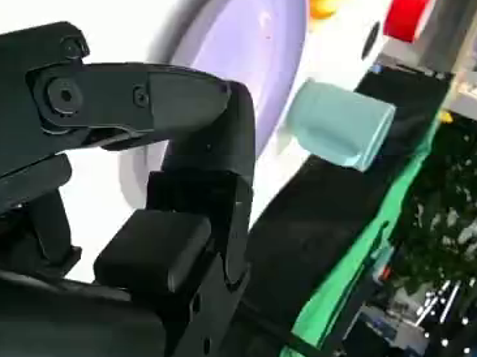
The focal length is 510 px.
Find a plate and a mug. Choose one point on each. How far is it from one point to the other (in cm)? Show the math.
Plate: pixel (246, 41), depth: about 37.8 cm
Mug: pixel (338, 125), depth: about 52.8 cm
Difference in the image plane: about 12.2 cm
Depth difference = 52.8 - 37.8 = 15.0 cm
Distance = sqrt(difference in the image plane^2 + depth difference^2) = sqrt(12.2^2 + 15.0^2) = 19.3 cm
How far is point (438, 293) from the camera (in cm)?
455.8
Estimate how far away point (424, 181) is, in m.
4.190
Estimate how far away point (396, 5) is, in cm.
73.1
